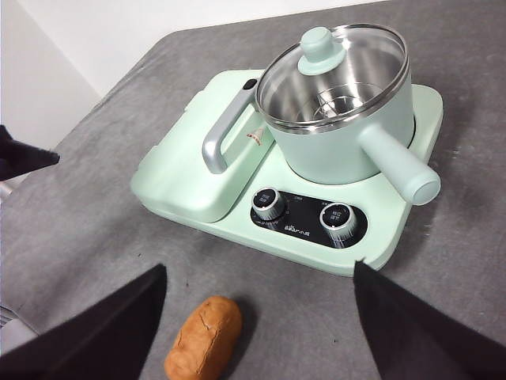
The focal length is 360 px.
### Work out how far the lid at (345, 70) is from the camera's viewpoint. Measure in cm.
I'd say 36.4 centimetres.

